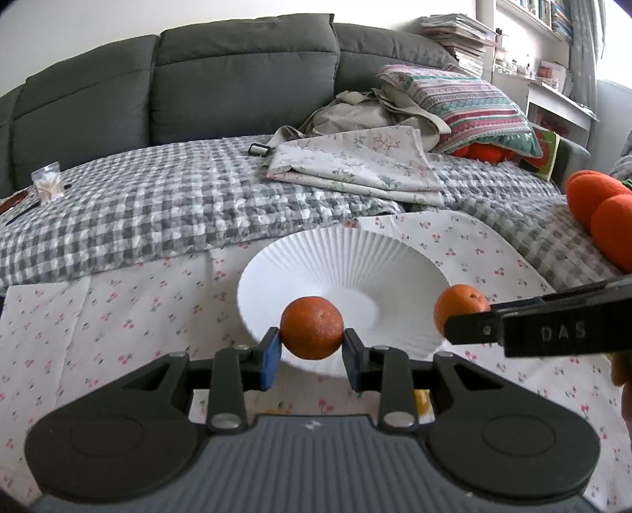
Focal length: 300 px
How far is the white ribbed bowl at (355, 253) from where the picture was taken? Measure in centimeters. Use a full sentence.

Relative to the camera, the white ribbed bowl at (355, 253) sits at a depth of 34.5 centimeters.

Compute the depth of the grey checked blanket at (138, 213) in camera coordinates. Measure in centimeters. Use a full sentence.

Looking through the camera, the grey checked blanket at (138, 213) is about 36.8 centimeters away.

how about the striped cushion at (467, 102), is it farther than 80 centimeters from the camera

No.

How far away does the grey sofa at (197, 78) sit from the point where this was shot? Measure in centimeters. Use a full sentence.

Looking through the camera, the grey sofa at (197, 78) is about 68.5 centimeters away.

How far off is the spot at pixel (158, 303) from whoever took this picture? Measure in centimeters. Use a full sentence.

In this image, the depth of the spot at pixel (158, 303) is roughly 30.3 centimeters.

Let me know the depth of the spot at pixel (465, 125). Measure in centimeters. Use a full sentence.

The z-distance from the camera to the spot at pixel (465, 125) is 52.9 centimeters.

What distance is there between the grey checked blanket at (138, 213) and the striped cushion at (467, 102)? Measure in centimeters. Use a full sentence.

Measured in 3D, the distance from the grey checked blanket at (138, 213) to the striped cushion at (467, 102) is 71.2 centimeters.

